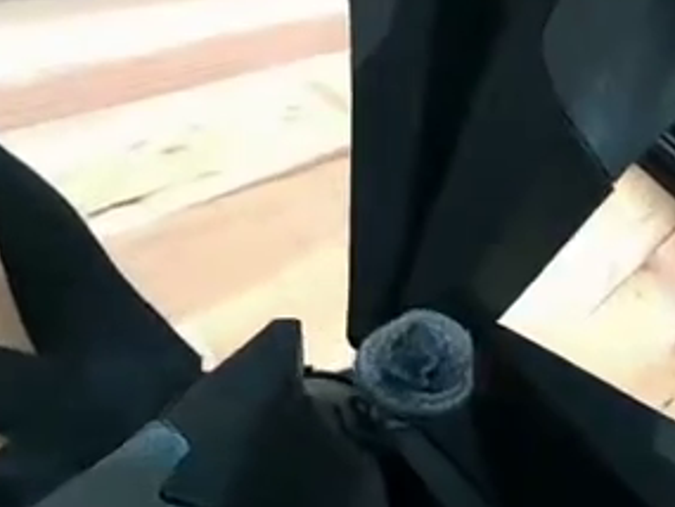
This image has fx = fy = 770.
Work out how far point <377, 67> is from the camera's viewpoint. Use inches.
3.9 inches.
Which is farther from the spot the photo was taken from, point <5, 422> or point <590, 181>?
Point <5, 422>.
Okay, point <235, 304> versus point <477, 124>: which one's closer to the camera?
Point <477, 124>.
need distance point <590, 181> to point <569, 304>
Use inches.
11.1 inches.
Estimate how far from the lens point <569, 304> is. Use inches.
14.3 inches.
Let me know the depth of point <354, 479>. Use inches.
3.9 inches.
Calculate the distance from point <477, 124> to point <5, 422>. Use inches.
7.0 inches.
